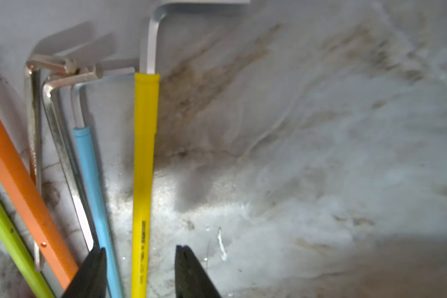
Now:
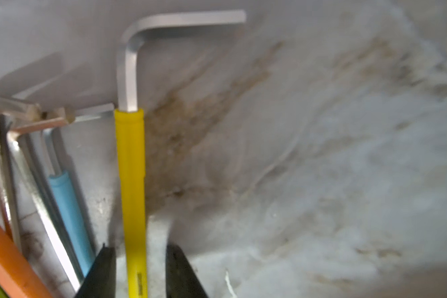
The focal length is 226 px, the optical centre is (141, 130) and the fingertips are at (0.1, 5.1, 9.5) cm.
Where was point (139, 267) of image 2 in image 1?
[143, 215]
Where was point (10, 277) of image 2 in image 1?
[32, 214]
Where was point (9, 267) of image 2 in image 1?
[32, 205]
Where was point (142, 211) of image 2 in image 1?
[151, 166]
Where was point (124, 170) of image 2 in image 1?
[139, 127]
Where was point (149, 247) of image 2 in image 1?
[153, 202]
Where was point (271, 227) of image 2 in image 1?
[261, 190]
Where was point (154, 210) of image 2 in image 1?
[160, 168]
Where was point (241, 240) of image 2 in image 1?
[234, 201]
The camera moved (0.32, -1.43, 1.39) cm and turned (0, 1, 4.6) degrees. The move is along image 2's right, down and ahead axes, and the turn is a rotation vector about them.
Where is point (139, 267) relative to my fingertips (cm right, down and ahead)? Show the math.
Same point in image 1: (143, 215)
Lens distortion: small
With the camera's turn undone = (143, 215) rotated by (0, -1, -4.6) degrees = (146, 215)
Disparity in y = 215 − 267 = -52 px
Pixels from centre = 215 − 130 = 85 px
Depth = (focal length × move down − pixels from centre × move ahead) ÷ disparity = (226 × (-1.43) − 85 × 1.39) ÷ (-52) = (-323.18 − 118.15) ÷ (-52) = -441.33 ÷ (-52) = 8.5 cm
Right of the camera ≈ -0.1 cm
Down from the camera ≈ 4.8 cm
Offset = (right, down, depth) − fingertips = (-0.1, 4.8, 8.5) − (0.1, 5.1, 9.5) = (-0.2, -0.3, -1.0) cm
Between the fingers? yes
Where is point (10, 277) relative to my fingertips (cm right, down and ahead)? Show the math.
Same point in image 1: (32, 214)
Lens distortion: small
With the camera's turn undone = (32, 214) rotated by (0, -1, -4.6) degrees = (34, 223)
Disparity in y = 223 − 277 = -54 px
Pixels from centre = 223 − 130 = 93 px
Depth = (focal length × move down − pixels from centre × move ahead) ÷ disparity = (226 × (-1.43) − 93 × 1.39) ÷ (-54) = (-323.18 − 129.27) ÷ (-54) = -452.45 ÷ (-54) = 8.4 cm
Right of the camera ≈ -4.9 cm
Down from the camera ≈ 5.1 cm
Offset = (right, down, depth) − fingertips = (-4.9, 5.1, 8.4) − (0.1, 5.1, 9.5) = (-5.0, 0.0, -1.1) cm
Between the fingers? maybe
